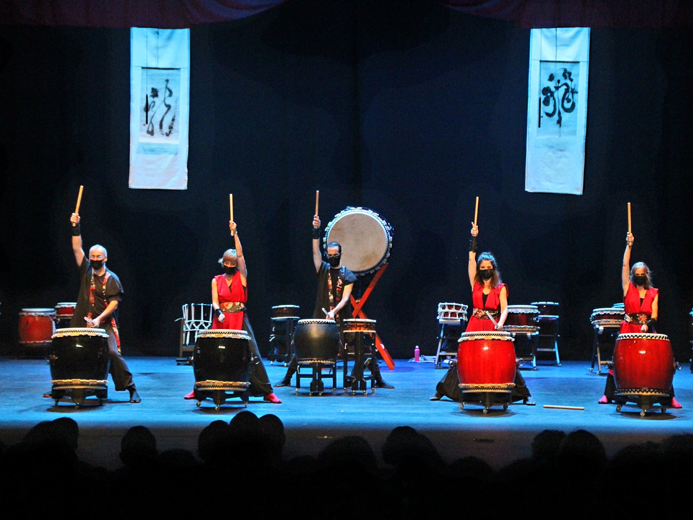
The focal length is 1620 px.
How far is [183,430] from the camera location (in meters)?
8.44

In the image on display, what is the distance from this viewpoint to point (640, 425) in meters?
9.44

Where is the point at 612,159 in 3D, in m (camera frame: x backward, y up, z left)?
(-20.05, 1.24, -3.28)

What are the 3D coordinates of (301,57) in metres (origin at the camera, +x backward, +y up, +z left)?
(-19.92, 2.48, 0.56)

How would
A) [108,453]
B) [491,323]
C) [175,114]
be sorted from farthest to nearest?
[175,114], [491,323], [108,453]

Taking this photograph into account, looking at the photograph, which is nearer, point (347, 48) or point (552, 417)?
point (552, 417)

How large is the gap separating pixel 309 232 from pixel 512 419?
998 centimetres

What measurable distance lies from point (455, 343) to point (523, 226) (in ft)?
5.75

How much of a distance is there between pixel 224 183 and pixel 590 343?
4962 mm

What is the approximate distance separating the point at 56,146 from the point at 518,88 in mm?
5743

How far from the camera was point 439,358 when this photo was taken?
18.5 metres

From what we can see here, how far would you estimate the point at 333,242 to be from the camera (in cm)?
1406

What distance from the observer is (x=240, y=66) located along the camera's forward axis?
20.0 metres

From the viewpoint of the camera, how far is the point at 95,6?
9.51 m

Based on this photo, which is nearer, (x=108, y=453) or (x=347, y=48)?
(x=108, y=453)

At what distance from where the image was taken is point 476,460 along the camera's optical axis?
4.34 metres

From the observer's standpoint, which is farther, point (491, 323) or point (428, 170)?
point (428, 170)

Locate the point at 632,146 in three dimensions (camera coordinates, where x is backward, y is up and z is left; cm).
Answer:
(-2003, 140, -352)

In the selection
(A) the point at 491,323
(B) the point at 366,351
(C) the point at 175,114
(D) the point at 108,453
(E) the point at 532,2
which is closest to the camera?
(D) the point at 108,453

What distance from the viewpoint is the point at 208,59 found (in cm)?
2000

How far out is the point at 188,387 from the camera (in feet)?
45.0

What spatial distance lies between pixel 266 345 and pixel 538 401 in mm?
8398

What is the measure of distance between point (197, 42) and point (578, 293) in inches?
221
